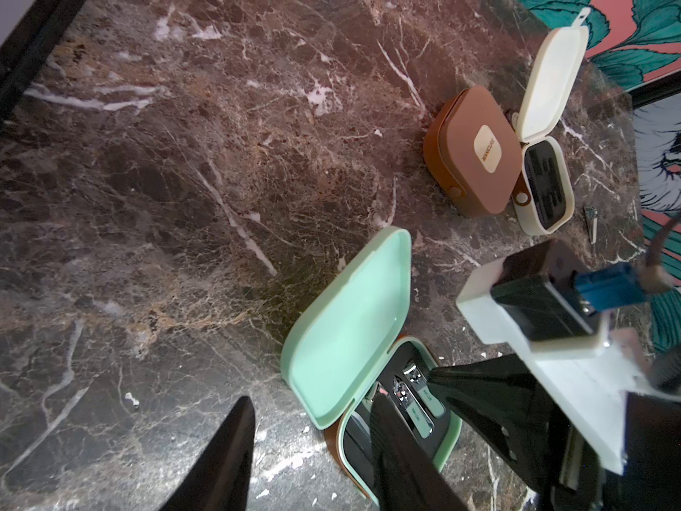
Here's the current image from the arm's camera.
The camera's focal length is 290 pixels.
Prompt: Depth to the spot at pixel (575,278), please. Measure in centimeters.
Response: around 12.9 centimeters

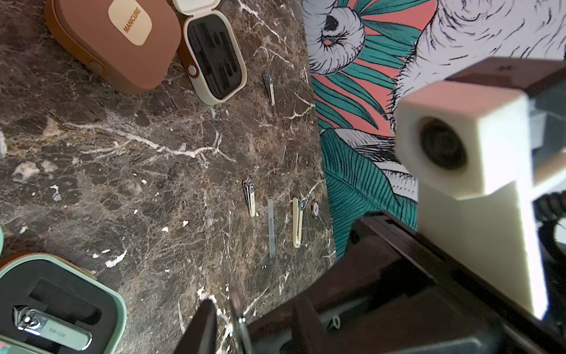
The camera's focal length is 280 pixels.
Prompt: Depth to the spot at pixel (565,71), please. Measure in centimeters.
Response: around 9.2 centimeters

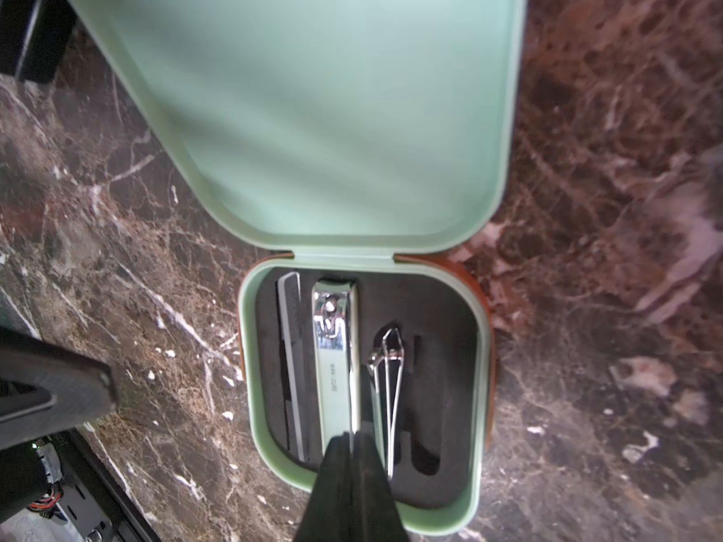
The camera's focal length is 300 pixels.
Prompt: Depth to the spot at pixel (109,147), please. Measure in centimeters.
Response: around 17.8 centimeters

